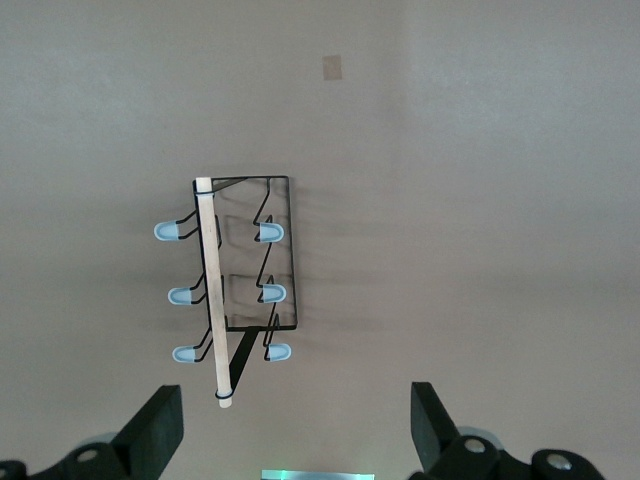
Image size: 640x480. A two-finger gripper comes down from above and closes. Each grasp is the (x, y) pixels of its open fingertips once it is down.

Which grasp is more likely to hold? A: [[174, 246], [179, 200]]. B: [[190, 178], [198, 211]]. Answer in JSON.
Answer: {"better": "A", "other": "misses"}

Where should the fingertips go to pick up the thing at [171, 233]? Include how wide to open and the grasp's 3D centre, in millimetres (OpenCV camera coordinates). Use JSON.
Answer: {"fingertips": [[174, 208], [181, 244]], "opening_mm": 41, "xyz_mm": [-160, -20, 426]}

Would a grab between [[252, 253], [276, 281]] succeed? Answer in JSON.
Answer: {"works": false, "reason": "finger_hits_object"}

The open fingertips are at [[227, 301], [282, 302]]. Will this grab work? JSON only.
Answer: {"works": false, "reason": "slips"}

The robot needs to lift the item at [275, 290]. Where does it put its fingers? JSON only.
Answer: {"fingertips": [[257, 294], [289, 281]]}

